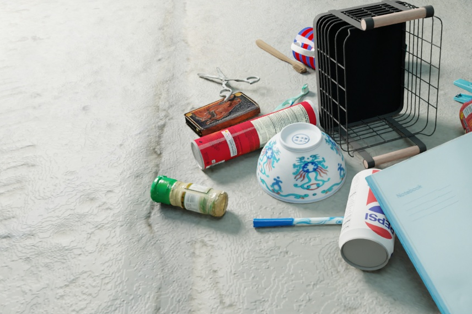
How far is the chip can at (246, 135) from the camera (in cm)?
84.5
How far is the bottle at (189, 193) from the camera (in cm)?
74.2
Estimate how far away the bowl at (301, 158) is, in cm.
78.5
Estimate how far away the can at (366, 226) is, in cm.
68.3
